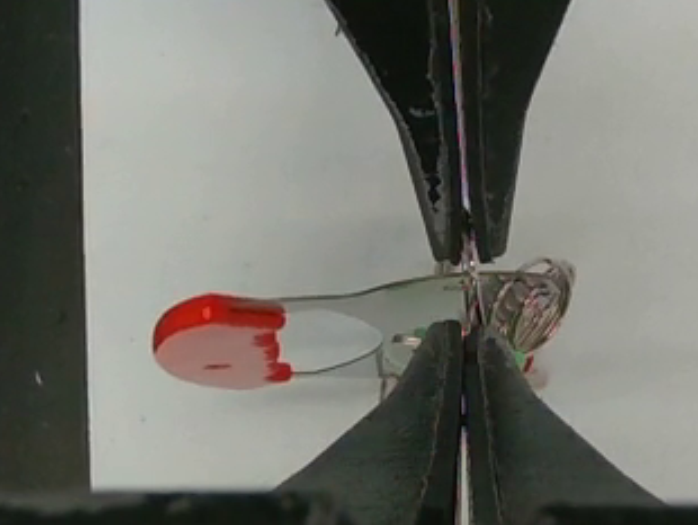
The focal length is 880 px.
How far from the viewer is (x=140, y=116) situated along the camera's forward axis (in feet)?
1.171

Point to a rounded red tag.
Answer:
(219, 339)

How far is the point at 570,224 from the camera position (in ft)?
1.207

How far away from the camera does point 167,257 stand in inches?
13.51

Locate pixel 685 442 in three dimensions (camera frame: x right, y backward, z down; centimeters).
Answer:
(13.8, -34.9, 7.4)

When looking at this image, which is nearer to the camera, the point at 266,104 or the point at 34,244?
the point at 34,244

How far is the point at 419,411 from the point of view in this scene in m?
0.103

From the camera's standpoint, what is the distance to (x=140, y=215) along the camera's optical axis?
0.346 metres

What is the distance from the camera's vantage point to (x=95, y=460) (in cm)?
32.1

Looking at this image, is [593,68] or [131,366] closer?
[131,366]

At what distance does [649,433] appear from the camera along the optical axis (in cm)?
34.8

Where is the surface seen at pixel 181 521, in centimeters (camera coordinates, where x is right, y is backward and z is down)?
(-0.6, -3.6, 1.0)

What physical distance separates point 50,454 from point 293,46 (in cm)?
18.3

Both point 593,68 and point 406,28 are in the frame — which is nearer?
point 406,28

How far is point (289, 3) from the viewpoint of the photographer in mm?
377

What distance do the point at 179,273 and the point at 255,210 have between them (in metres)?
0.038

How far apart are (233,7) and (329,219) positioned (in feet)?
0.327

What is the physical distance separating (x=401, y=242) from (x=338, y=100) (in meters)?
0.066
